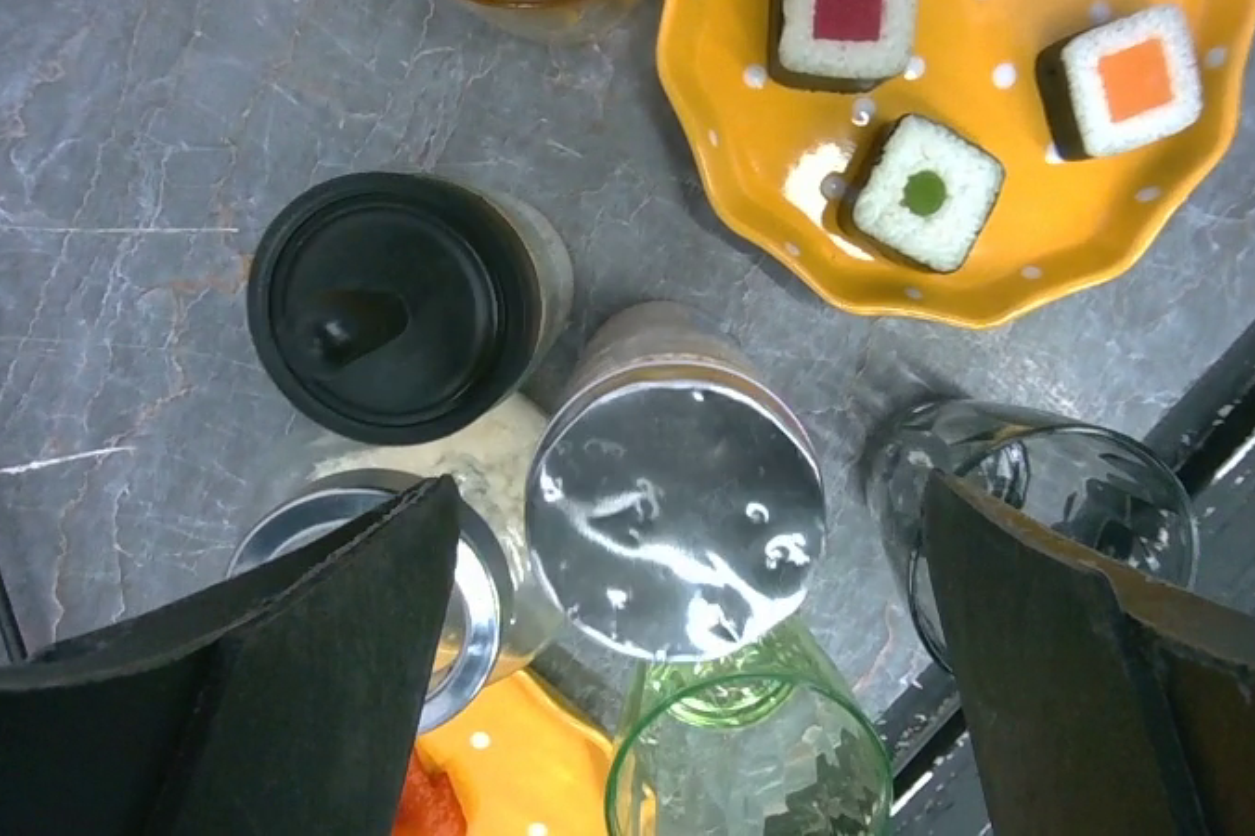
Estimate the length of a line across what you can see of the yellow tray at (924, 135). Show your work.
Physical size: about 18.1 cm
Edge pixels: (687, 135), (1233, 135)
Apparent size = 1233 - 687 = 546 px
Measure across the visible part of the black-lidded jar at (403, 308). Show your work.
Physical size: about 6.2 cm
Edge pixels: (366, 441), (441, 178)
Apparent size = sqrt((441 - 366)^2 + (441 - 178)^2) = 273 px
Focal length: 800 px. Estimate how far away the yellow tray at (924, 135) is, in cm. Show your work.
Depth = focal length * physical size / apparent size = 800 * 18.1 / 546 = 26.5 cm
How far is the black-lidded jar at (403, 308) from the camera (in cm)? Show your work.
Depth = focal length * physical size / apparent size = 800 * 6.2 / 273 = 18.2 cm
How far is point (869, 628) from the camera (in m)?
0.32
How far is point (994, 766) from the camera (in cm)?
11.3
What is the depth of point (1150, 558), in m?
0.23
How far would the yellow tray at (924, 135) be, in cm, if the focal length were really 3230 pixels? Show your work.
Depth = focal length * physical size / apparent size = 3230 * 18.1 / 546 = 107.1 cm
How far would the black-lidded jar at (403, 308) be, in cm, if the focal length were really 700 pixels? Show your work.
Depth = focal length * physical size / apparent size = 700 * 6.2 / 273 = 15.9 cm
